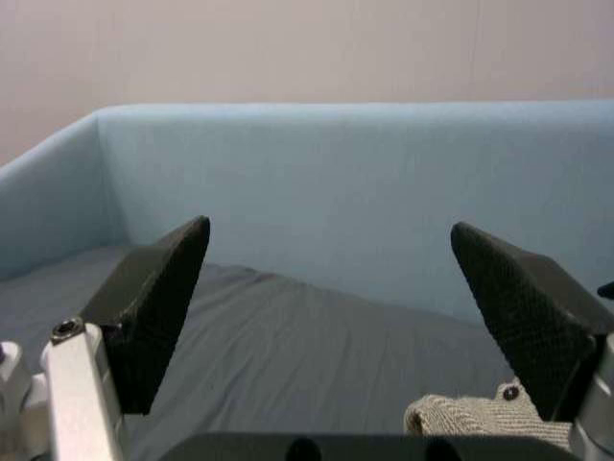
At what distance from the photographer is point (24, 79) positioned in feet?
4.56

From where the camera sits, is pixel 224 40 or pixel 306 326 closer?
pixel 306 326

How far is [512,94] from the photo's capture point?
762mm

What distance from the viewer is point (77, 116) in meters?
1.31

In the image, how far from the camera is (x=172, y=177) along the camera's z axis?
3.348ft

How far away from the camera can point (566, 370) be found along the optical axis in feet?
0.26

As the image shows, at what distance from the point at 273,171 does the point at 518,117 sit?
0.59m

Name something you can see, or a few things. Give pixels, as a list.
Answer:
- garment (460, 419)

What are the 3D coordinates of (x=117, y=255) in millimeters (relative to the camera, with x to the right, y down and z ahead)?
(-604, 56, 998)

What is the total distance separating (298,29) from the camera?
3.012 ft

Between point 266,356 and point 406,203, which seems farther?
point 406,203

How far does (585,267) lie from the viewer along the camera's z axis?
2.104 feet

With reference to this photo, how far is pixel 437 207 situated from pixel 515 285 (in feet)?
2.25

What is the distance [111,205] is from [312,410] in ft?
3.33

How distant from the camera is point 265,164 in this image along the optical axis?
2.905 feet

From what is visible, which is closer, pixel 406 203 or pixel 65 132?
pixel 406 203

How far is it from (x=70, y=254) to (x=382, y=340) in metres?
1.02

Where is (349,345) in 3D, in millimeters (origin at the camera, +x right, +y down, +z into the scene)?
(84, 160, 592)
